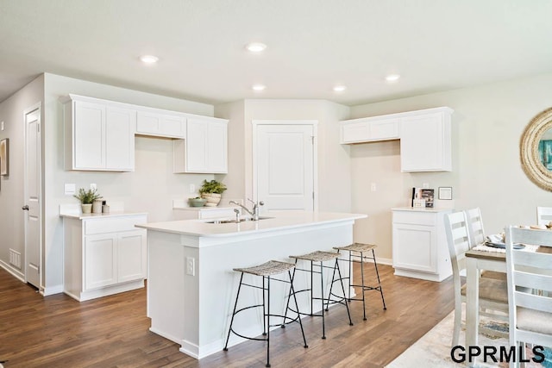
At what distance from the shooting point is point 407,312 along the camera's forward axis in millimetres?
3504

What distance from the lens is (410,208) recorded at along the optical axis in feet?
16.1

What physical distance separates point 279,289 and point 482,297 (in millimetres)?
1540

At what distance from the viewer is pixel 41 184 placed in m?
4.21

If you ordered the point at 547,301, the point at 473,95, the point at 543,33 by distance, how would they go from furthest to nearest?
the point at 473,95 > the point at 543,33 > the point at 547,301

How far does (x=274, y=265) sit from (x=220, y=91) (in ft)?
9.69

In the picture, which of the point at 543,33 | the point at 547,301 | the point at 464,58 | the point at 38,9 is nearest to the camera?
the point at 547,301

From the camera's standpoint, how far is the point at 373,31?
309 cm

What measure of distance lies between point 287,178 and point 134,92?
2.39 meters

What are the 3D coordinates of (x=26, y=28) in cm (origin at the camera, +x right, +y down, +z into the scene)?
(-197, -123, 297)

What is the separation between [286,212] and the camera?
170 inches

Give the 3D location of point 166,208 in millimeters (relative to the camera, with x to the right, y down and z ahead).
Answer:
(-1563, 343, 5336)

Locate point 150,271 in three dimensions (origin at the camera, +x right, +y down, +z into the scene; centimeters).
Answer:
(-103, 72, 308)

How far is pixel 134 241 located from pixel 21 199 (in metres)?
1.92

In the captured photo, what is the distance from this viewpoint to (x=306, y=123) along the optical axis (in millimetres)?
5473

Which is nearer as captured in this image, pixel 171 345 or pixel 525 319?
pixel 525 319

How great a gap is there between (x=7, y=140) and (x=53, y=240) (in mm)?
2129

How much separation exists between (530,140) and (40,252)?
19.1ft

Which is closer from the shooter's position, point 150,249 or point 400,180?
point 150,249

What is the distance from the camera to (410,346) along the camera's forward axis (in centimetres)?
277

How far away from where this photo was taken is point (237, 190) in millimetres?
5586

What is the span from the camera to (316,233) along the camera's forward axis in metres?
3.59

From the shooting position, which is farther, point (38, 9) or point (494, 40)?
point (494, 40)
